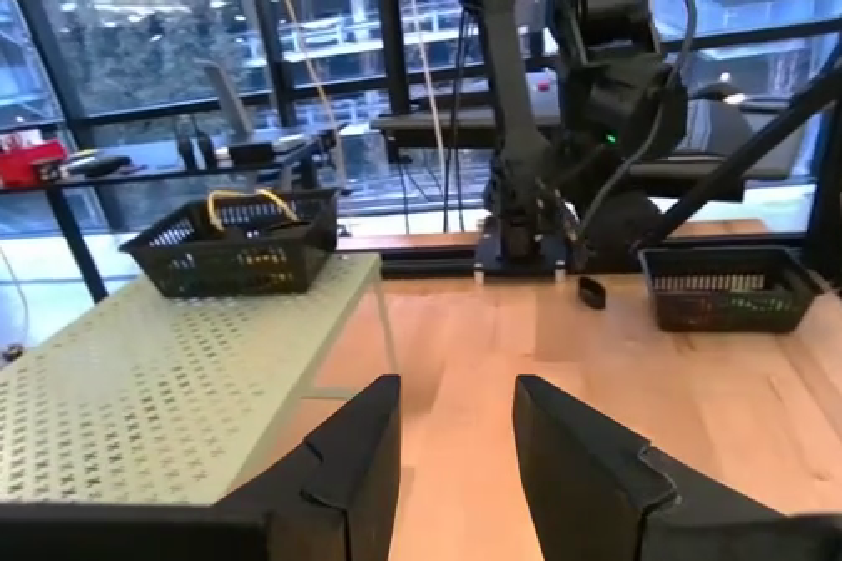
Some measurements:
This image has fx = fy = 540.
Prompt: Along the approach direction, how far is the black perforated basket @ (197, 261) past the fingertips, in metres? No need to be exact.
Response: 0.30 m more.

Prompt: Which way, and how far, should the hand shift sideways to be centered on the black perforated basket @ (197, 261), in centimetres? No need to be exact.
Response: About 17 cm left, I think.

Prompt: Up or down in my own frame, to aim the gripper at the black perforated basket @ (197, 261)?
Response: It's down in the gripper's frame.

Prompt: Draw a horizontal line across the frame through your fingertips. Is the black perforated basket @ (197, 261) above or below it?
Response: In the frame, the black perforated basket @ (197, 261) is above the fingertips.

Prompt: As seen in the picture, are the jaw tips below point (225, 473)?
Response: No.

